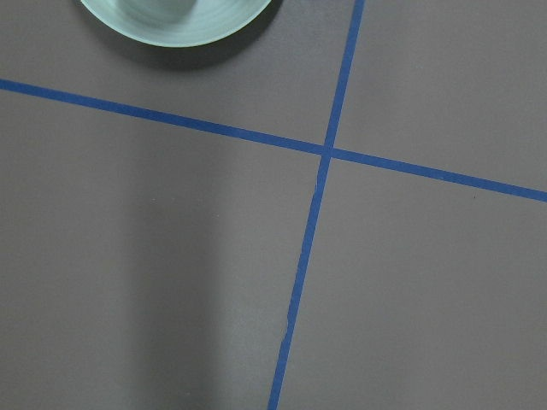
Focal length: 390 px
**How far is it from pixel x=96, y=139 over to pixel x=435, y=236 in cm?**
I'd say 37.0 cm.

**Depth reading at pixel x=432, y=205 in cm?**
The camera is 42.0 cm from pixel x=432, y=205.

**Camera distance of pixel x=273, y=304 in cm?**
Approximately 42.2 cm.

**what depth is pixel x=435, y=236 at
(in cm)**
Around 42.2 cm.

